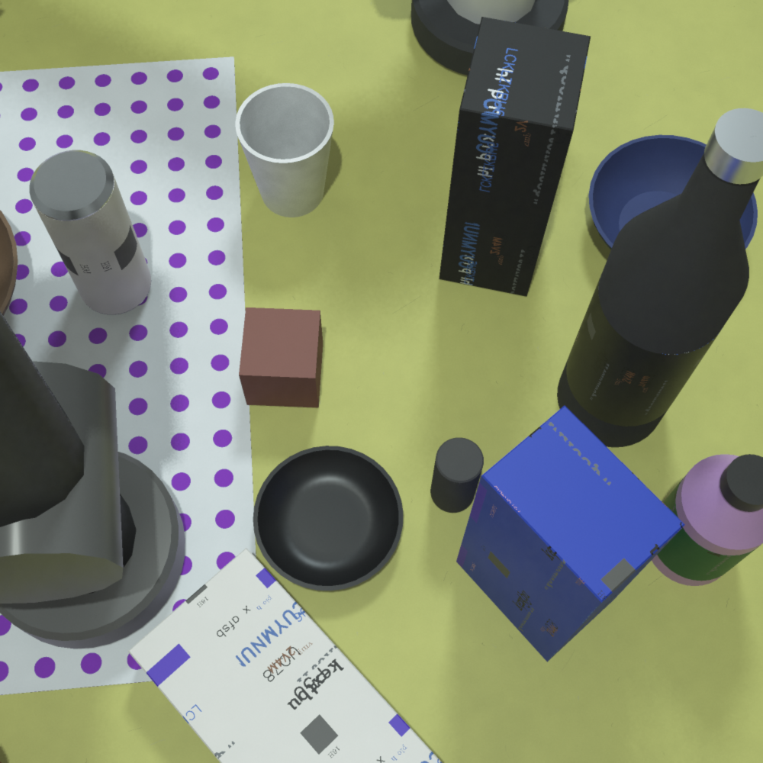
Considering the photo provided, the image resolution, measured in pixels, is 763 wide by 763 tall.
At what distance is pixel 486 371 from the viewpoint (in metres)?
0.762

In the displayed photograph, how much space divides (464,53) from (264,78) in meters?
0.164

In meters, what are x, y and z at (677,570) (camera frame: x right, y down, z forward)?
(0.191, 0.122, 0.681)

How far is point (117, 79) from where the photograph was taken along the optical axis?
2.839 ft

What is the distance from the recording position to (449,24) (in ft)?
2.786

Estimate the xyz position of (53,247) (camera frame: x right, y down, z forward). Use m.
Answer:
(-0.248, -0.101, 0.800)

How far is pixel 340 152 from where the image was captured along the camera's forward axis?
2.753 ft

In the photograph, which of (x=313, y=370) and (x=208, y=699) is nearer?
(x=208, y=699)

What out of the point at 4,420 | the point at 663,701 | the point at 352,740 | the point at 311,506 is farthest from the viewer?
the point at 311,506

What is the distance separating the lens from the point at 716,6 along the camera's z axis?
0.905 meters

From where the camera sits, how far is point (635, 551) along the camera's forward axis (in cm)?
52.9

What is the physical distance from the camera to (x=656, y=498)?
1.774ft

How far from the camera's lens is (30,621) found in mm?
650

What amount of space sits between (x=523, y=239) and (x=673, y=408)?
0.538 feet

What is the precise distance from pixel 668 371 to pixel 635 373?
0.77 inches

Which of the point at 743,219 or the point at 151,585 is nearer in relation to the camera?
the point at 151,585

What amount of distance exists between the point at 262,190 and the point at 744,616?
1.482 ft

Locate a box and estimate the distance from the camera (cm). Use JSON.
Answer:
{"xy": [561, 532], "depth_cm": 53.3}
